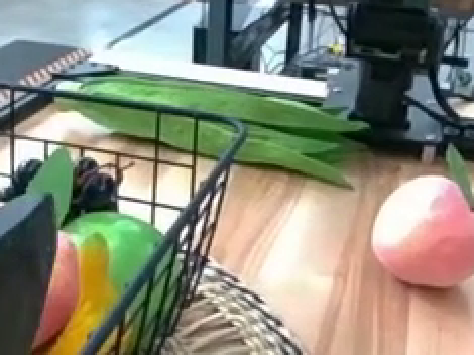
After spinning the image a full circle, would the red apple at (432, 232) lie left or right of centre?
Right.

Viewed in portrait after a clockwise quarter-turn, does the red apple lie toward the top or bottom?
Bottom.

